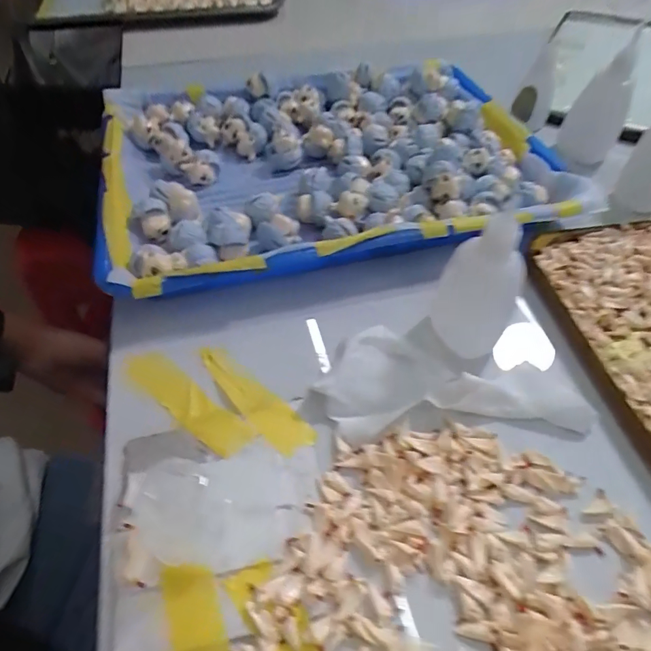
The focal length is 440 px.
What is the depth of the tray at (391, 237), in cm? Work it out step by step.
Endpoints: (93, 276), (599, 189)
Actual span ≈ 40.8 cm
Span in the image = √((599 − 93)² + (276 − 189)²) = 513 px
Depth = focal length × actual span ÷ span in the image = 440 × 40.8 ÷ 513 = 35.0 cm
